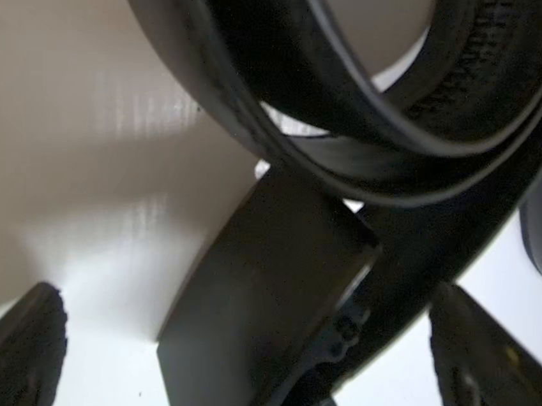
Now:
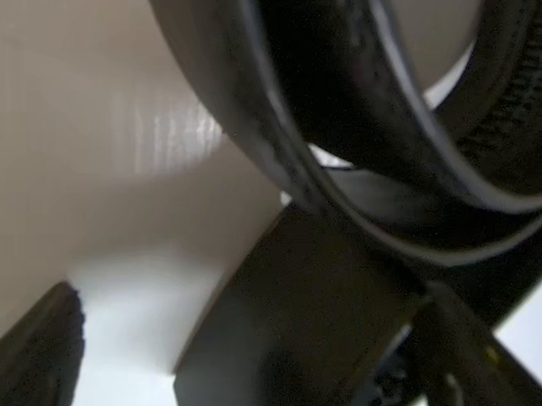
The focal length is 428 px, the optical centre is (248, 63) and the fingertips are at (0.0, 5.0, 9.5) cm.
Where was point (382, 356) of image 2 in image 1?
[341, 299]
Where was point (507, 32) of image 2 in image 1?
[459, 12]
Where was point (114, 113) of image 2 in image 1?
[95, 89]
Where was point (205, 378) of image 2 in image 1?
[187, 341]
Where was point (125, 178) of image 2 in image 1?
[106, 151]
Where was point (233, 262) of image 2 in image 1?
[213, 229]
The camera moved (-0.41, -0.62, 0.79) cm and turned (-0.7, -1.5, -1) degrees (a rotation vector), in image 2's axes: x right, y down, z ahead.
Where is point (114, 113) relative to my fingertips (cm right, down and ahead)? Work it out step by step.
Same point in image 1: (95, 89)
Lens distortion: small
With the camera's turn undone = (95, 89) rotated by (0.7, 1.5, 1) degrees = (107, 81)
Shift in y = 81 - 113 = -32 px
Pixels from centre = 81 - 63 = 18 px
Depth = (focal length * move down - pixels from centre * move ahead) / shift = (428 * (-0.62) - 18 * 0.79) / (-32) = (-265.36 - 14.22) / (-32) = -279.58 / (-32) = 8.7 cm
Right of the camera = (x - centre x) * depth / focal length = (114 - 248) * 8.7 / 428 = -2.7 cm
Down from the camera = (y - centre y) * depth / focal length = (113 - 63) * 8.7 / 428 = 1.0 cm
From the fingertips = (right, down, depth) - fingertips = (-2.7, 1.0, 8.7) - (0.0, 5.0, 9.5) = (-2.7, -4.0, -0.8) cm
Between the fingers? no
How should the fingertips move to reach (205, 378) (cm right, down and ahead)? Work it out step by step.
Same point in image 1: (187, 341)
Lens distortion: small
With the camera's turn undone = (187, 341) rotated by (0.7, 1.5, 1) degrees = (194, 332)
Shift in y = 332 - 378 = -46 px
Pixels from centre = 332 - 63 = 269 px
Depth = (focal length * move down - pixels from centre * move ahead) / shift = (428 * (-0.62) - 269 * 0.79) / (-46) = (-265.36 - 212.51) / (-46) = -477.87 / (-46) = 10.4 cm
Right of the camera: about -1.0 cm
Down from the camera: about 7.2 cm
From the fingertips = (right, down, depth) - fingertips = (-1.0, 7.2, 10.4) - (0.0, 5.0, 9.5) = (-1.0, 2.2, 0.9) cm
Between the fingers? no
